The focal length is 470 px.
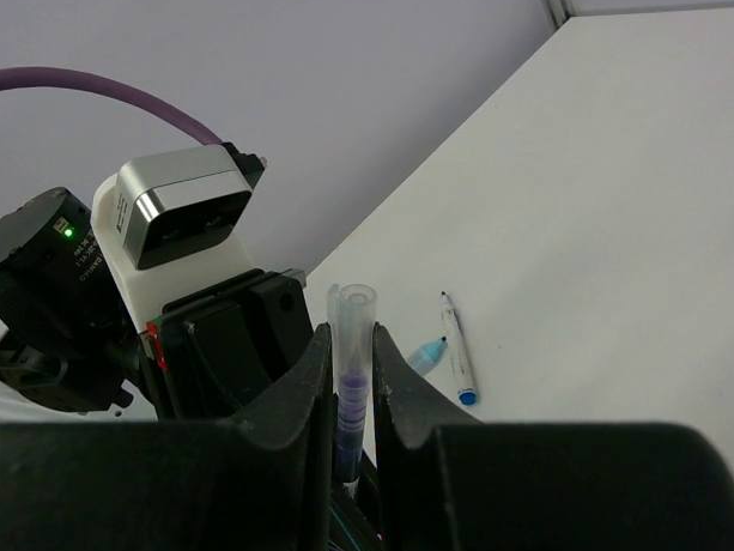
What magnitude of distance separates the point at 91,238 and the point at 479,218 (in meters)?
0.444

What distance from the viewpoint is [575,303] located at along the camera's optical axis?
424 millimetres

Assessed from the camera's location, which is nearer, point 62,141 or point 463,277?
point 463,277

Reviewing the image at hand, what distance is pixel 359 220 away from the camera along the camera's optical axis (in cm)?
78.5

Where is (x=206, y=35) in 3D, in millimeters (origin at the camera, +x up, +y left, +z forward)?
(302, 202, 578)

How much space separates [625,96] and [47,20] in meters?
0.667

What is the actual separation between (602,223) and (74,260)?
0.444 m

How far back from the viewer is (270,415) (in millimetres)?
81

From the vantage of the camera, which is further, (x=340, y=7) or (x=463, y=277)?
(x=340, y=7)

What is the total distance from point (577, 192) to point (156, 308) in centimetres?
45.7

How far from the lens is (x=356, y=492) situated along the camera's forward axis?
18.2 cm

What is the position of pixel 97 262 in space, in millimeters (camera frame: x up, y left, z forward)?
(6, 129, 220)

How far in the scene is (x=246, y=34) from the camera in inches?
23.50

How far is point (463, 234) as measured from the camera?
568 millimetres

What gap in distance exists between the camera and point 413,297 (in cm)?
55.1

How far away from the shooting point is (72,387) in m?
0.260

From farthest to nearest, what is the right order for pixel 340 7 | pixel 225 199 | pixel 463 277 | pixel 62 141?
pixel 340 7 → pixel 62 141 → pixel 463 277 → pixel 225 199
